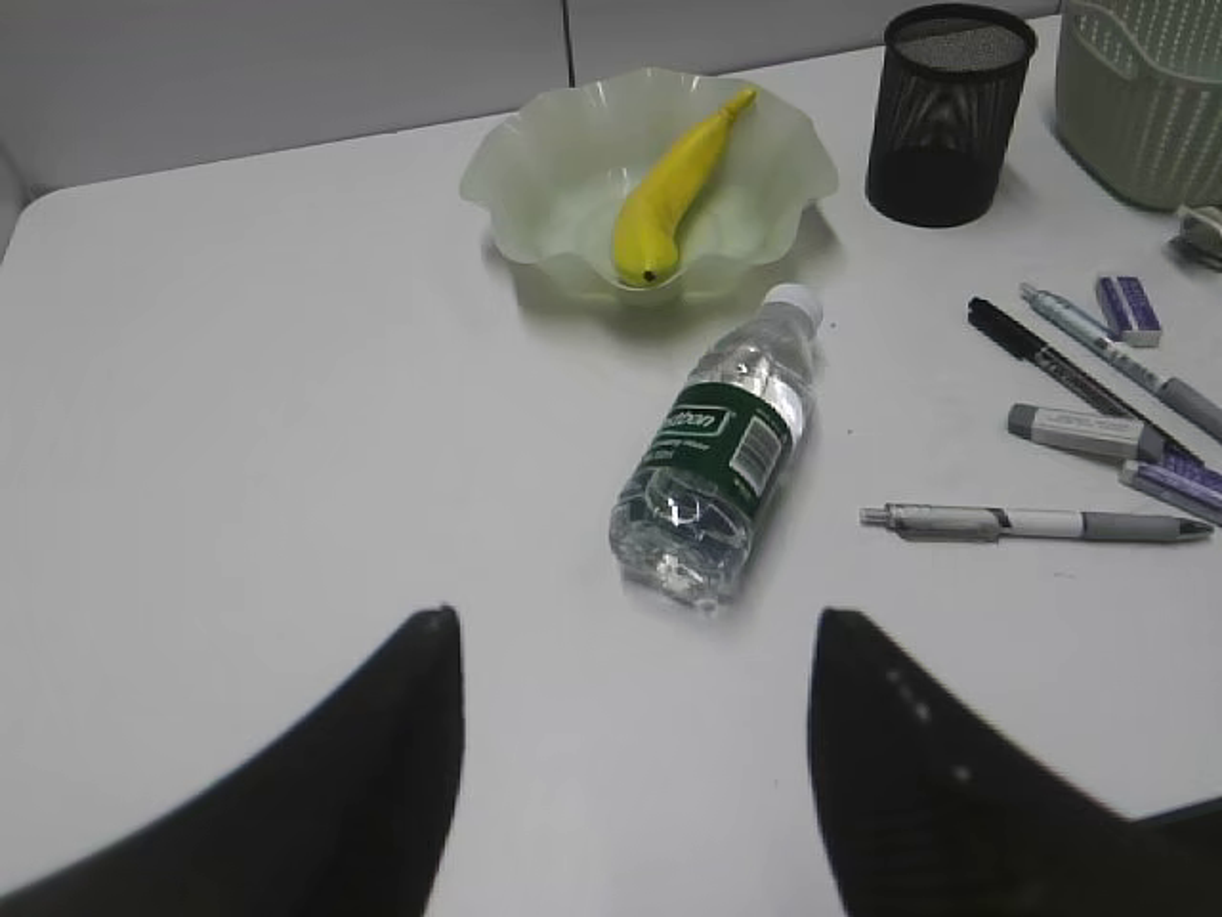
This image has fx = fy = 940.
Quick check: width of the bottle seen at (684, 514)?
roughly 5.5 centimeters

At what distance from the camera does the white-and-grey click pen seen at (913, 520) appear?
roughly 41.7 centimeters

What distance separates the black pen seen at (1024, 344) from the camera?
roughly 48.5 centimeters

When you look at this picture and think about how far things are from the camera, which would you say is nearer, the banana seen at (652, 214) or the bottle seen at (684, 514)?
the bottle

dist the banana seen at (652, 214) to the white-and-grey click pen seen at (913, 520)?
roughly 21.4 centimeters

